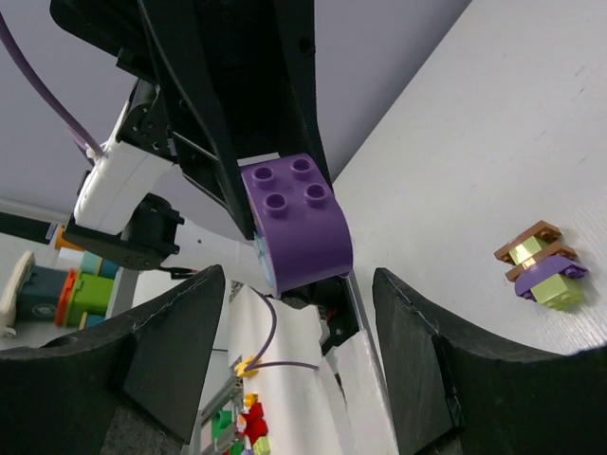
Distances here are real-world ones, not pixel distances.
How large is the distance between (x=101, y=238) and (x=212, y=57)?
1.154 ft

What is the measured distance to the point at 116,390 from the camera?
6.8cm

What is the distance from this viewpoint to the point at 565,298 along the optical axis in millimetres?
351

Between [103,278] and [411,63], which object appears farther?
[103,278]

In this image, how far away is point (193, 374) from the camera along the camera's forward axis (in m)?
0.111

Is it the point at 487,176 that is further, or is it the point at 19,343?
the point at 19,343

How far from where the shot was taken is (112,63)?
2.067 ft

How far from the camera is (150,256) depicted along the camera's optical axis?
0.485 metres

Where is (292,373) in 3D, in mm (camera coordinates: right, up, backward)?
(-40, -319, -802)

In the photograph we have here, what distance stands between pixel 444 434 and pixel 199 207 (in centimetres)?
88.0

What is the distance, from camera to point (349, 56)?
69.5cm

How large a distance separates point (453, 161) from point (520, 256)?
0.674ft

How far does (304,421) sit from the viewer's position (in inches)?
28.40

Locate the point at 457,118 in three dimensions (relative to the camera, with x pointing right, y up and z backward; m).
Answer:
(0.224, 0.163, -0.568)

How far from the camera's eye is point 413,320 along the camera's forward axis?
8.9 cm

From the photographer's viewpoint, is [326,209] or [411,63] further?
[411,63]

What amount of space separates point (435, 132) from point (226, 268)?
1.312 ft

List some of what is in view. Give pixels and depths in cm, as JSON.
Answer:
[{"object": "brick", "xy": [299, 223], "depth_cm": 13.7}]
